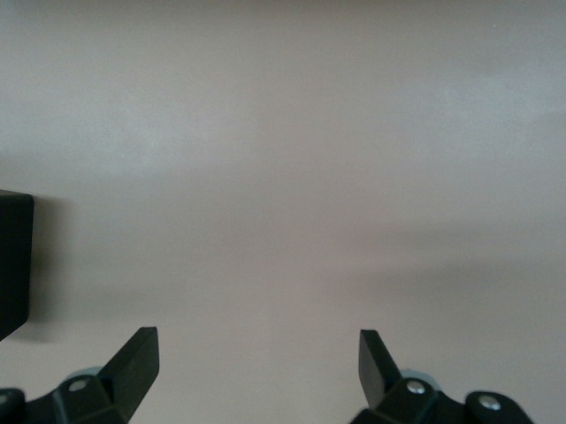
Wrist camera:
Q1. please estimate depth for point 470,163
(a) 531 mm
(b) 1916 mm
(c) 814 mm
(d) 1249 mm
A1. a

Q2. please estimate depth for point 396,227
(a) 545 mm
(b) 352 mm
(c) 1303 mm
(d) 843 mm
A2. a

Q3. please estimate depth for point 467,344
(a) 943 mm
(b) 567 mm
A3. b

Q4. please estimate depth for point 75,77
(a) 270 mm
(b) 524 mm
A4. b

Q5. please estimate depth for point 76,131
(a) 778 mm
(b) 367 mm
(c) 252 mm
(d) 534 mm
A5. d

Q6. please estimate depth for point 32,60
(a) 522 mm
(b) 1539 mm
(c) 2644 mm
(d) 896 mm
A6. a

